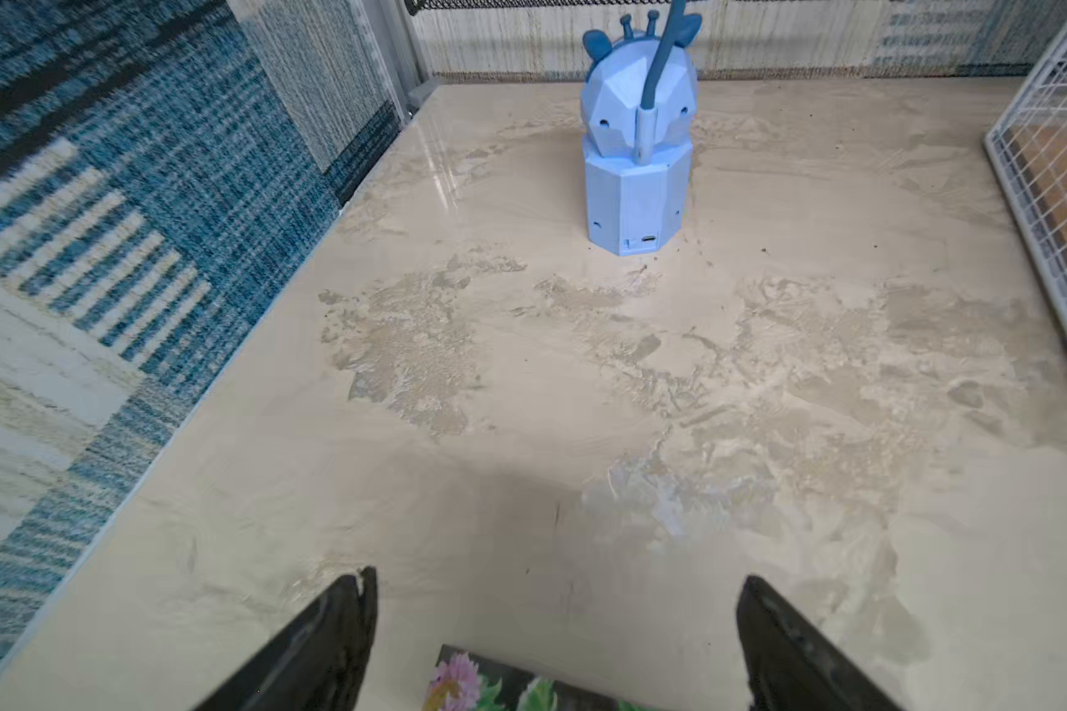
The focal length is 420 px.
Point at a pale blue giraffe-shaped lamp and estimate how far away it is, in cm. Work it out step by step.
Location: (640, 86)
Endpoints: (584, 124), (690, 129)
Span in the image = √((690 − 584)² + (129 − 124)²) = 106 px
True span ≈ 5.6 cm
Distance = focal length × true span / span in the image = 420 × 5.6 / 106 = 22.2 cm
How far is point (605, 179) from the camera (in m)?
0.239
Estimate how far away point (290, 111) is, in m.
0.337
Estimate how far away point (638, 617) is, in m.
0.156
